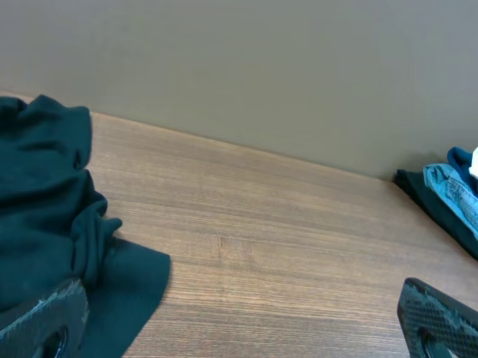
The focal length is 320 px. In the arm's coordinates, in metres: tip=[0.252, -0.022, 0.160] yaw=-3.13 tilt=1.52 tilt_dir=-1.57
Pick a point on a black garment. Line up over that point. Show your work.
Black garment: pixel (20, 232)
Spot straight below the gripper: below the image
Error right in the image ≈ -0.136 m
Error up in the image ≈ 0.120 m
Image right, in the arm's axes = (cos(yaw), sin(yaw)) = (cos(-3.13), sin(-3.13)) = (-1.000, -0.012)
Image up, in the arm's axes = (-sin(yaw), cos(yaw)) = (0.012, -1.000)
Move = error right × image right + error up × image up = -0.136 × (-1.000, -0.012) + 0.120 × (0.012, -1.000) = (0.137, -0.118) m
Goal = tip + move = (0.252, -0.022) + (0.137, -0.118) = (0.389, -0.140) m
Distance to move = √(0.137² + (-0.118)²) = 0.181 m
Lined up before the move (within 0.02 m)? 0.181 ≥ 0.02, so no
